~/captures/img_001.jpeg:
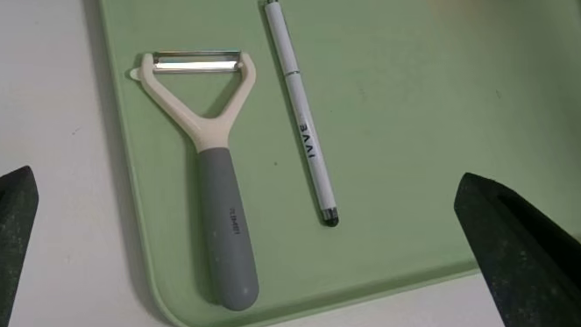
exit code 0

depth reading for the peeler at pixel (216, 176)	29 centimeters
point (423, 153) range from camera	38 centimeters
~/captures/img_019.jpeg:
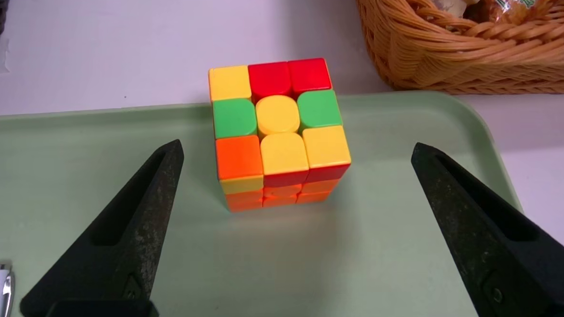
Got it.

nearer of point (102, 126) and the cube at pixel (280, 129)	the cube at pixel (280, 129)
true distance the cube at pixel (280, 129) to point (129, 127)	11 centimeters
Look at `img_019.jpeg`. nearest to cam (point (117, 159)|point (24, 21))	point (117, 159)
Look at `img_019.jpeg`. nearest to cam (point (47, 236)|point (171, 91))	point (47, 236)
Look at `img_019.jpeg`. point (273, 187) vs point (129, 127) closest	point (273, 187)
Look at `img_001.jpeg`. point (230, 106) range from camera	31 centimeters
